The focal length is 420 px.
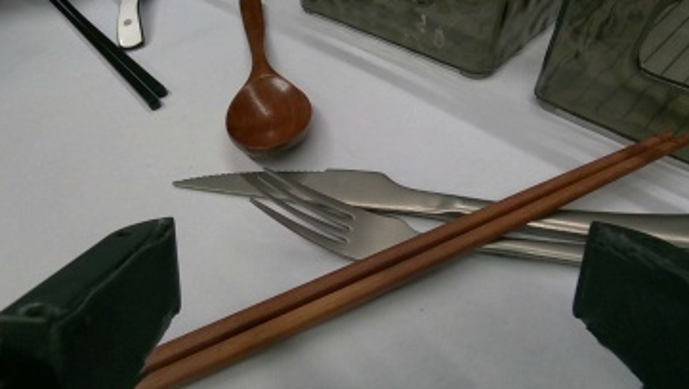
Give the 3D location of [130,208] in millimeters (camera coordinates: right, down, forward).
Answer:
(-96, 6, 183)

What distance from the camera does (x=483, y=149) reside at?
18.7 centimetres

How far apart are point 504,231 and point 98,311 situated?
0.13m

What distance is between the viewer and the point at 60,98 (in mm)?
248

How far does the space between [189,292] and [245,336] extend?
0.115 feet

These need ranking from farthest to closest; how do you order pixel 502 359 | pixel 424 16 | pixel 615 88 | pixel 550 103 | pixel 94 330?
1. pixel 424 16
2. pixel 550 103
3. pixel 615 88
4. pixel 502 359
5. pixel 94 330

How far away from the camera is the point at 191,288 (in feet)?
0.50

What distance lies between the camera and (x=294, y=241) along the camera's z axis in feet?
0.53

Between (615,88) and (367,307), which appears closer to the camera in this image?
(367,307)

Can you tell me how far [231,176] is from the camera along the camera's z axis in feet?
0.62

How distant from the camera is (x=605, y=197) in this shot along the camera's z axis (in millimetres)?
165

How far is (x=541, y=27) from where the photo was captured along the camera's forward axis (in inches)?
9.39

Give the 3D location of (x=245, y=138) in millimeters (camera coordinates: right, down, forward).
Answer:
(-45, -26, 188)

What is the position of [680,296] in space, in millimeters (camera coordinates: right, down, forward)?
(53, 16, 66)

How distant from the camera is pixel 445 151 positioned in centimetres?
18.8

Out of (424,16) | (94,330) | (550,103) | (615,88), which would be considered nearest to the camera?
(94,330)

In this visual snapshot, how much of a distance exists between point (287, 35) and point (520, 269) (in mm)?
204

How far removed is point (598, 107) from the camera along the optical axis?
7.16 inches

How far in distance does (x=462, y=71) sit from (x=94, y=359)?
21.4 cm

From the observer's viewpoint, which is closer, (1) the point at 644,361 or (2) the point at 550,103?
(1) the point at 644,361

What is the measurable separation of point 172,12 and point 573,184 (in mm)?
297

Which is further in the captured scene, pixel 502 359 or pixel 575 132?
pixel 575 132
